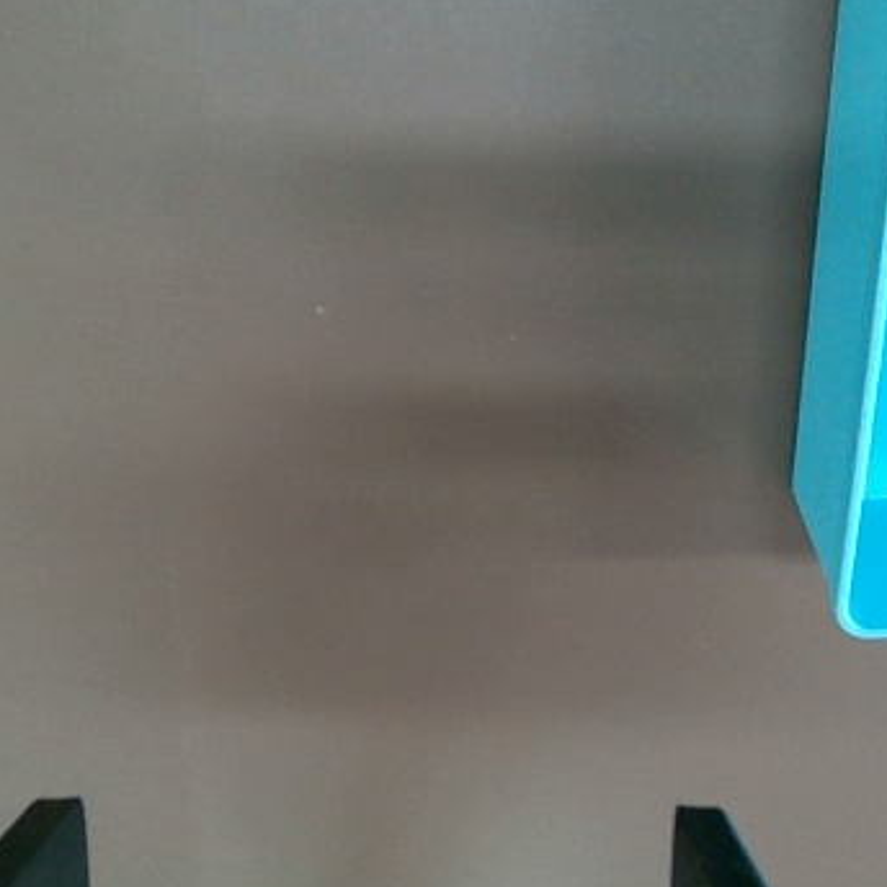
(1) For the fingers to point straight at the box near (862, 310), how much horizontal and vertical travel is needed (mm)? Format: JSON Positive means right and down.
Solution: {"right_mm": 158, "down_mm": -93}
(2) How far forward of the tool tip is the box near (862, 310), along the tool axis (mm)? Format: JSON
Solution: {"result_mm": 201}
